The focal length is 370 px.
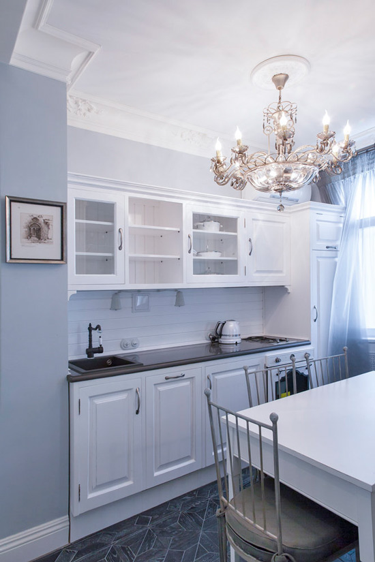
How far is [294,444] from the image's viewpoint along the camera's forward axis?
1.42 m

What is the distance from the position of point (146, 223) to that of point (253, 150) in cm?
144

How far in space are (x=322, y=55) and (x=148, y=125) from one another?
140cm

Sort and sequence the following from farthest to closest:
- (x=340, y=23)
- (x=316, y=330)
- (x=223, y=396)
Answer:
1. (x=316, y=330)
2. (x=223, y=396)
3. (x=340, y=23)

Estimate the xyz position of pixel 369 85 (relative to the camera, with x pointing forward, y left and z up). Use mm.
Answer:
(2559, -1264, 1356)

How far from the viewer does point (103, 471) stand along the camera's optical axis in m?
2.21

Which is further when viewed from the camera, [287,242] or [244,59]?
[287,242]

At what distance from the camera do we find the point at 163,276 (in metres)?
3.08

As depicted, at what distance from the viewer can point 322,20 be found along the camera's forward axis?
6.31 ft

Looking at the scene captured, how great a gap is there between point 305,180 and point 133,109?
5.08ft

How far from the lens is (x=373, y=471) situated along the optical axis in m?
1.21

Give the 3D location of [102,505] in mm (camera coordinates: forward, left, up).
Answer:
(2201, 506, -1337)

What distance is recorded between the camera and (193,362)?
262cm

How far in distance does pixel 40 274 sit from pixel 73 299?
2.06 feet

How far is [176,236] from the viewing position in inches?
117

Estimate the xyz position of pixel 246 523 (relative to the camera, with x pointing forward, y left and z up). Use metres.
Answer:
(1.38, -0.22, -0.90)

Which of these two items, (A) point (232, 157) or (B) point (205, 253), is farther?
(B) point (205, 253)

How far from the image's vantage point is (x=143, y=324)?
3.02m

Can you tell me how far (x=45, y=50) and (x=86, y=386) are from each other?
1.88 m

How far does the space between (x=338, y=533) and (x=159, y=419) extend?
134 cm

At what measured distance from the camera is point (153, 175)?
3.11 metres

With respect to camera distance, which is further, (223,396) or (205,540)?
(223,396)

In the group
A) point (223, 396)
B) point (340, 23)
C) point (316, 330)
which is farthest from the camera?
point (316, 330)
